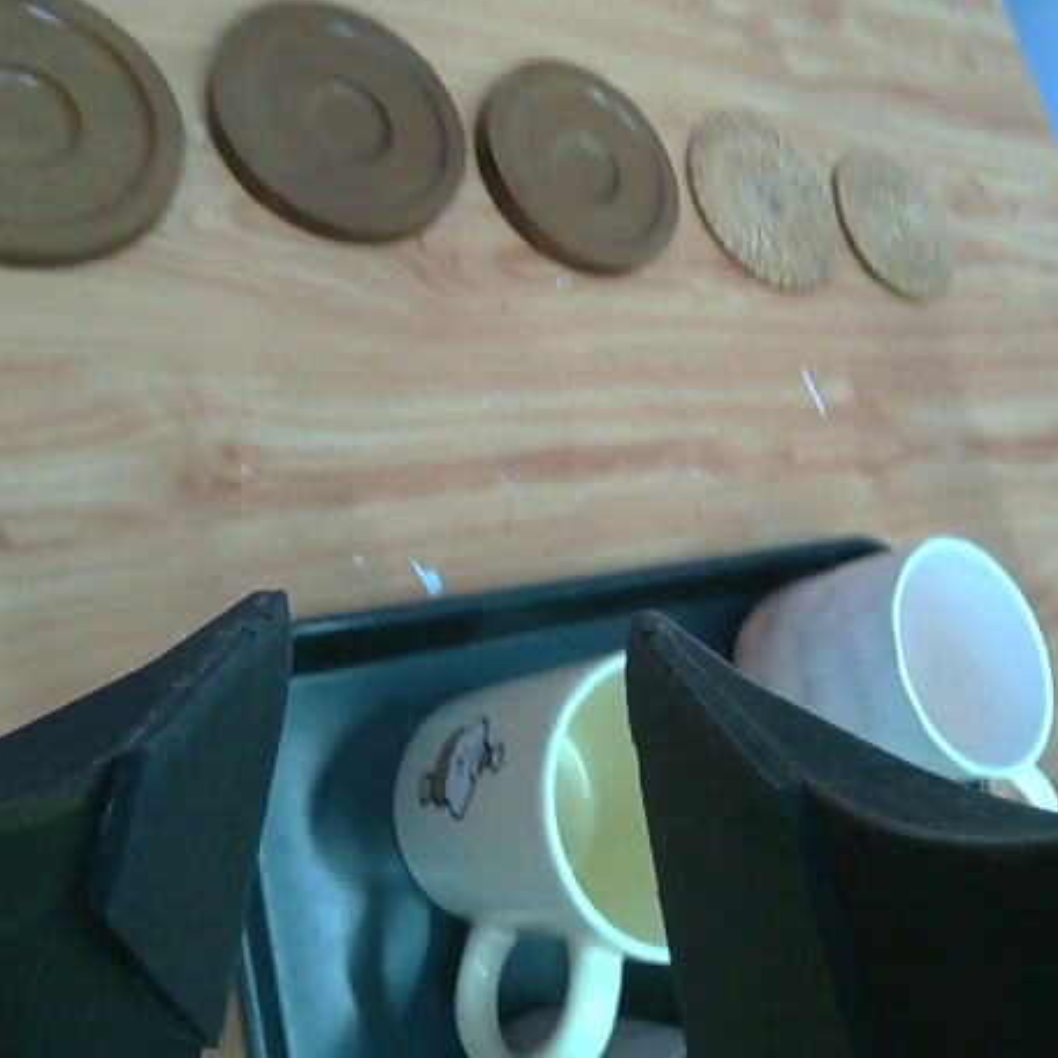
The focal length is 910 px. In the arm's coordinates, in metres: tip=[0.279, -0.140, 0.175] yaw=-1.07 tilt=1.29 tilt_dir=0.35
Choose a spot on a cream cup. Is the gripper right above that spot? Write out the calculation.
Cream cup: pixel (551, 838)
Going straight down, the gripper lands at: (227, 736)
Error right in the image ≈ 0.062 m
Error up in the image ≈ -0.030 m
Image right, in the arm's axes = (cos(yaw), sin(yaw)) = (cos(-1.07), sin(-1.07)) = (0.480, -0.877)
Image up, in the arm's axes = (-sin(yaw), cos(yaw)) = (0.877, 0.480)
Move = error right × image right + error up × image up = 0.062 × (0.480, -0.877) + (-0.030) × (0.877, 0.480) = (0.003, -0.069) m
Goal = tip + move = (0.279, -0.140) + (0.003, -0.069) = (0.282, -0.209) m
Length of the move = √(0.003² + (-0.069)²) = 0.069 m
Lined up (within 0.02 m)? 0.069 ≥ 0.02, so no
